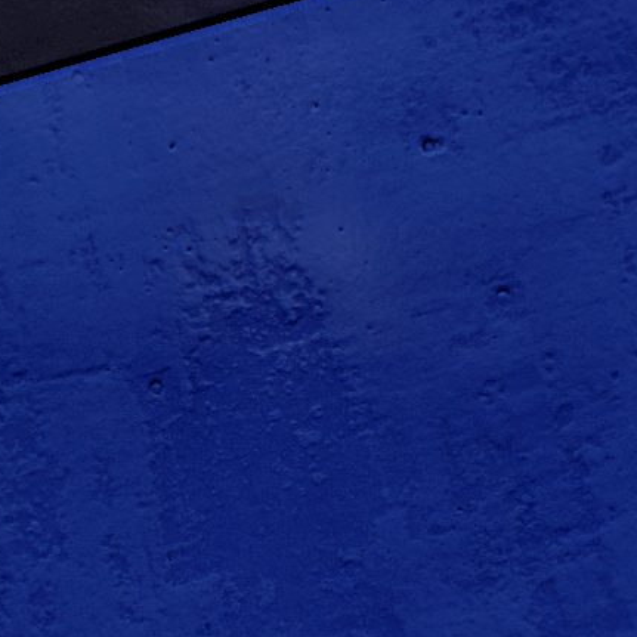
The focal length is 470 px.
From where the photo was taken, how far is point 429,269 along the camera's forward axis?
1.41 m

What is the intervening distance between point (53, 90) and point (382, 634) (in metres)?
1.88

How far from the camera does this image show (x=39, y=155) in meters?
1.46

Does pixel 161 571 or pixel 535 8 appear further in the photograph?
pixel 535 8

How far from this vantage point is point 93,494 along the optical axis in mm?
1333

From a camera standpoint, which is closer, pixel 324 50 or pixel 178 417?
pixel 178 417

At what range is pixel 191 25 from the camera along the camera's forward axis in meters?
1.51

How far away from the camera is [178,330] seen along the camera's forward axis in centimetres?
139

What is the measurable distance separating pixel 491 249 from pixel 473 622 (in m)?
1.08

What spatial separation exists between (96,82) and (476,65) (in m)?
1.13

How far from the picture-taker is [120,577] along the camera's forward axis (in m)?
1.30

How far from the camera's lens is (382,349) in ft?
4.53

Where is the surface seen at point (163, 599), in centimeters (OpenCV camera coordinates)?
(-46, 82, 129)

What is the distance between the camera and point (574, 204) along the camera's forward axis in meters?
1.43

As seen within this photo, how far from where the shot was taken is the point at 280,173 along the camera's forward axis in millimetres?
1449

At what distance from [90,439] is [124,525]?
0.89 feet

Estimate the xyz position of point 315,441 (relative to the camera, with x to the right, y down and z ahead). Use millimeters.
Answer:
(-10, 363, 1349)

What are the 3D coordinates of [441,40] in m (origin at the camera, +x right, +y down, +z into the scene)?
(0.36, -0.80, 1.49)

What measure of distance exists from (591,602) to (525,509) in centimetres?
32

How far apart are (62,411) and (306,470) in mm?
743
